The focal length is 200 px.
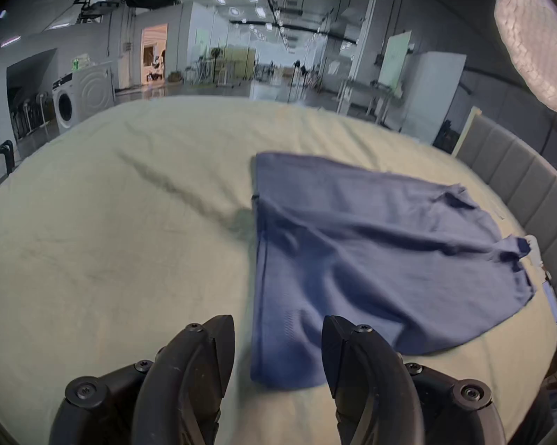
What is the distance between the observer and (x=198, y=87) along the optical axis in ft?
13.410

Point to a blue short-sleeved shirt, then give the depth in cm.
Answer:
(360, 251), 18.8 cm

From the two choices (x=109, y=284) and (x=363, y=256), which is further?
(x=363, y=256)

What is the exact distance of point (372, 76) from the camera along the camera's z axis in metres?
4.196

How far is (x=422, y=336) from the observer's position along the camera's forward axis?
0.412ft

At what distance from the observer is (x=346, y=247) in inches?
7.42

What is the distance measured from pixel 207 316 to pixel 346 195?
224 mm

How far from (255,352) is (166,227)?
0.142 meters

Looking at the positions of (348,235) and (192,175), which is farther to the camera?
(192,175)

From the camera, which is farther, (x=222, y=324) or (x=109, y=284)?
(x=109, y=284)

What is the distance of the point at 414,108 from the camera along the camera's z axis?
8.099 feet

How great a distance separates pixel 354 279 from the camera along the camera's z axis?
157 millimetres

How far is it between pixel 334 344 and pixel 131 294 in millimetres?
148

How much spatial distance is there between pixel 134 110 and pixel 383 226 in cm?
84.8

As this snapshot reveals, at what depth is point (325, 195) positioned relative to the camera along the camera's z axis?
0.825 ft

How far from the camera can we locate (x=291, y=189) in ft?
0.817

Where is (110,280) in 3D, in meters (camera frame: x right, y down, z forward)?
(-0.143, 0.048, 0.124)

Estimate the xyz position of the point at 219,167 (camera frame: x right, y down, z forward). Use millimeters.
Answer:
(-85, -80, 273)
